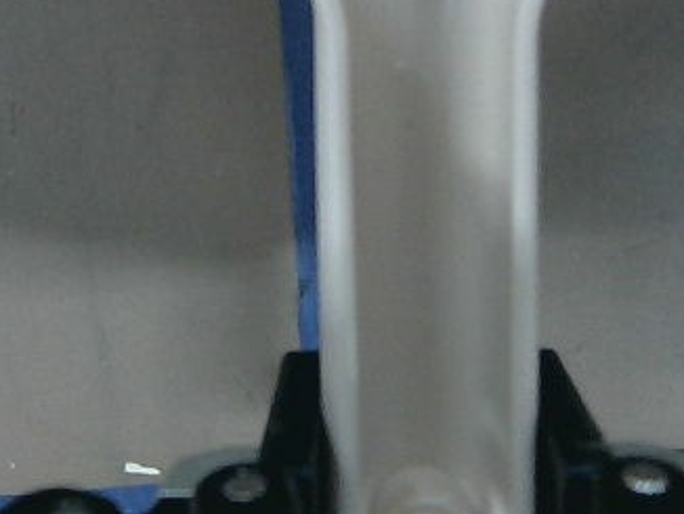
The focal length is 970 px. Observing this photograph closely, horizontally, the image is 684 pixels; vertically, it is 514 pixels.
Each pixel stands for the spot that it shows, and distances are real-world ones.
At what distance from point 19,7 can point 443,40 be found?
0.102m

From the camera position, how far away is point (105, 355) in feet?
0.713

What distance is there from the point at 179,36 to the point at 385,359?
0.308 feet

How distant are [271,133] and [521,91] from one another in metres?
0.079

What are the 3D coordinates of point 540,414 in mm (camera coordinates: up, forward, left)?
(-22, 139, -28)

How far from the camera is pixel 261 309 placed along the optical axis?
8.55 inches

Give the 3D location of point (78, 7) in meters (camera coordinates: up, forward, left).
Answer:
(0.052, 0.200, 0.055)

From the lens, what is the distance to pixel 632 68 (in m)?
0.208

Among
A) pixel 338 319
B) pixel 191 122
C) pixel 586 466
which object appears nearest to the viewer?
pixel 586 466

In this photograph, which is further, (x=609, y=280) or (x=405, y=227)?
(x=609, y=280)

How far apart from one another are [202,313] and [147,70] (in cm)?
5.5

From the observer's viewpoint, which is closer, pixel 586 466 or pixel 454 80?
pixel 586 466

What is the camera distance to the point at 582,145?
0.211m

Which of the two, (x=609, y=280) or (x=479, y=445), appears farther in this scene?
(x=609, y=280)

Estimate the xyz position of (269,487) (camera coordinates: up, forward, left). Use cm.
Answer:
(-2.6, 11.0, 0.8)

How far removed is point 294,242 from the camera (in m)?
0.215

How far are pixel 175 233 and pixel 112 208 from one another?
0.015 meters

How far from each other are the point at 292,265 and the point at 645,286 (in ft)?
0.261

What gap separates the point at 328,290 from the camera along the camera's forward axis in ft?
0.463

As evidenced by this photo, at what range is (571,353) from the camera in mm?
222

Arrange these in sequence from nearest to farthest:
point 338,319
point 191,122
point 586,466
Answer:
point 586,466, point 338,319, point 191,122

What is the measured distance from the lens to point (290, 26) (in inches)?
8.02

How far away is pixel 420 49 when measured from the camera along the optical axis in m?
0.142
